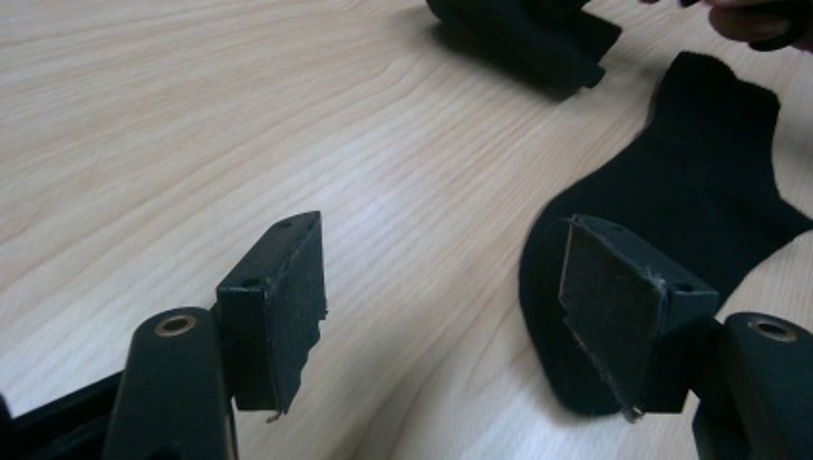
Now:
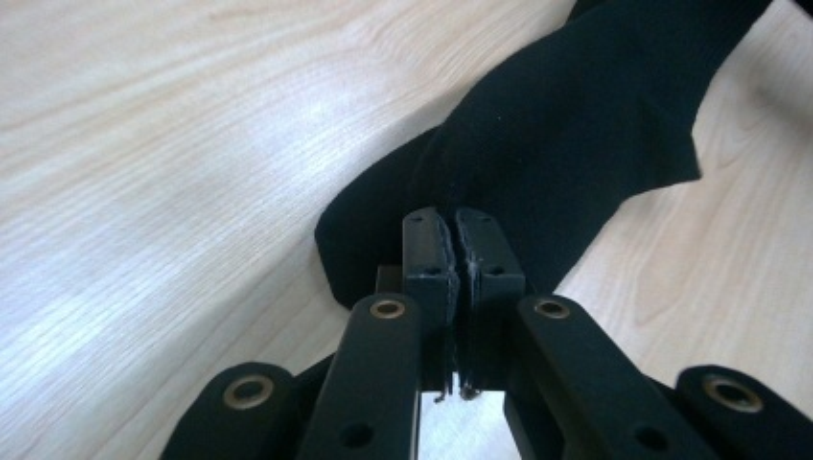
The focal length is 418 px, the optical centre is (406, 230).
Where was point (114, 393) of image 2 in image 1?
[94, 208]
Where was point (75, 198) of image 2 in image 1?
[91, 82]
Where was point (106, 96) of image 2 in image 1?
[129, 25]
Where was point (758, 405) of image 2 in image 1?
on the gripper
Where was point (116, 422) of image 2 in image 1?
[91, 228]
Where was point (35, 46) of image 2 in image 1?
out of view
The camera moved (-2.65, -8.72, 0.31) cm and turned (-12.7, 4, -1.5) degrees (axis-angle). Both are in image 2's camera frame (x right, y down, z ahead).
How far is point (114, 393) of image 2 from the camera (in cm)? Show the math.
Same point in image 1: (94, 208)
Lens distortion: small
Corrected for the turn = (94, 208) rotated by (12.7, -4, 1.5) degrees = (34, 99)
Parallax in y = 99 - 393 = -294 px
Pixels from centre = 99 - 230 = -131 px
Depth = (focal length · move down - pixels from centre · move ahead) / parallax = (418 · (-8.72) - (-131) · 0.31) / (-294) = (-3644.96 - (-40.61)) / (-294) = -3604.35 / (-294) = 12.3 cm
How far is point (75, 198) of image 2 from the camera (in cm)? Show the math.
Same point in image 1: (91, 82)
Lens distortion: small
Corrected for the turn = (91, 82) rotated by (12.7, -4, 1.5) degrees = (6, -58)
Parallax in y = -58 - 198 = -256 px
Pixels from centre = -58 - 230 = -288 px
Depth = (focal length · move down - pixels from centre · move ahead) / parallax = (418 · (-8.72) - (-288) · 0.31) / (-256) = (-3644.96 - (-89.28)) / (-256) = -3555.68 / (-256) = 13.9 cm
